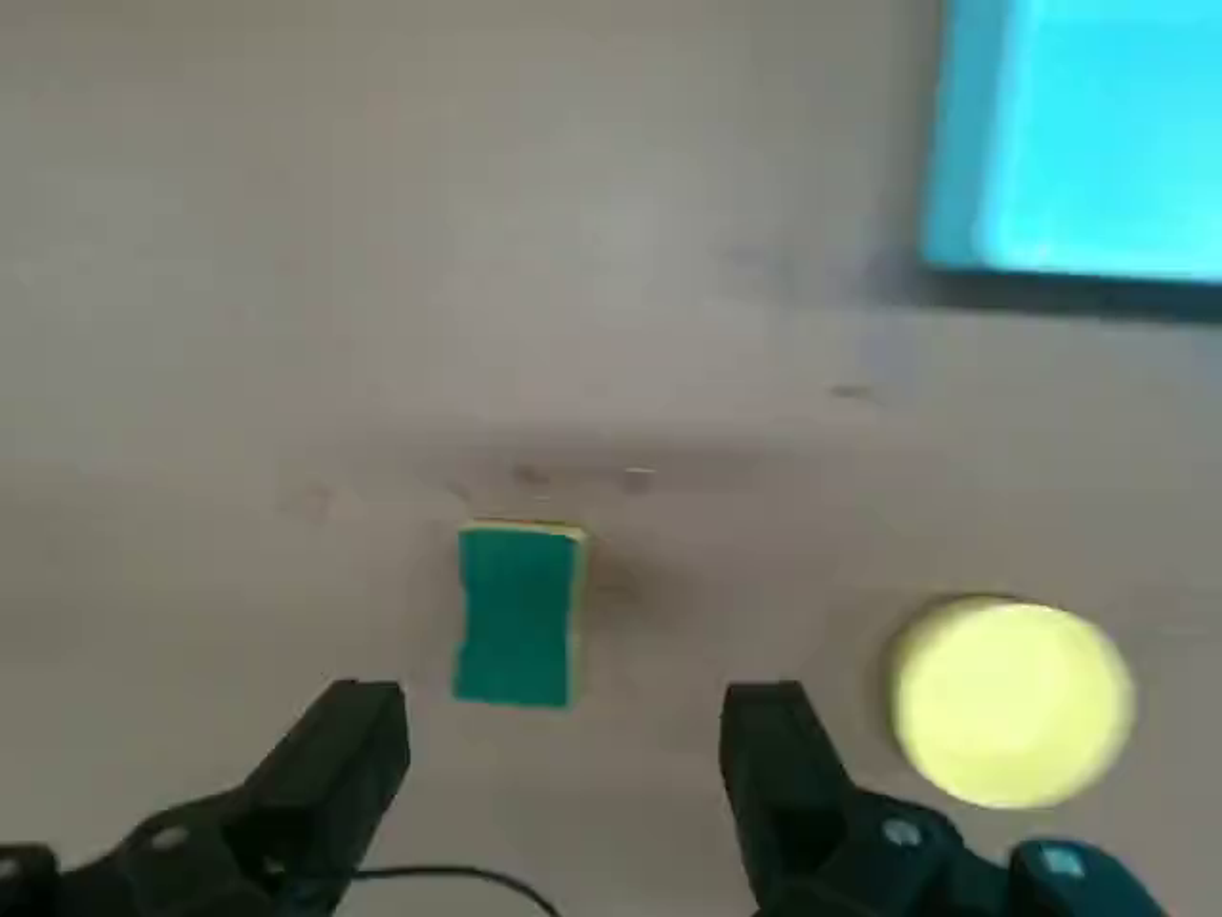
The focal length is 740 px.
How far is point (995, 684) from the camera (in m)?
0.408
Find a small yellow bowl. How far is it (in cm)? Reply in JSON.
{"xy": [1016, 698], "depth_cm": 40.9}
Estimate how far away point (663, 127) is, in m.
0.394
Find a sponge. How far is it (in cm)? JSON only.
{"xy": [524, 568], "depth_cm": 41.1}
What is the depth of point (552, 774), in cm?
45.8
